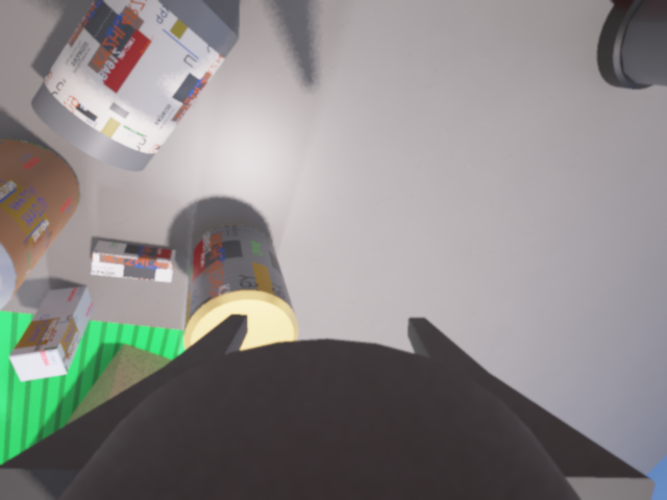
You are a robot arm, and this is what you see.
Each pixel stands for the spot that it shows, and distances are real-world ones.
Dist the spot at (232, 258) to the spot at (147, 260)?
about 3 in
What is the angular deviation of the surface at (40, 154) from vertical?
about 0 deg
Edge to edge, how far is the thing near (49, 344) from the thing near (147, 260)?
about 1 in
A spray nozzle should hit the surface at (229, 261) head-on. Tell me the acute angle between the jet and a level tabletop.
about 0 deg
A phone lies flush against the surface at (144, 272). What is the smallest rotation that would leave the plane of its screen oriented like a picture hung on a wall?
about 90 deg
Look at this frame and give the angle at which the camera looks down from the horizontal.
about 57 deg
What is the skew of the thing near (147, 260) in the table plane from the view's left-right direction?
about 18 deg
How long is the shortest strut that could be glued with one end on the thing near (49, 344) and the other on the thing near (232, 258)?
about 3 in
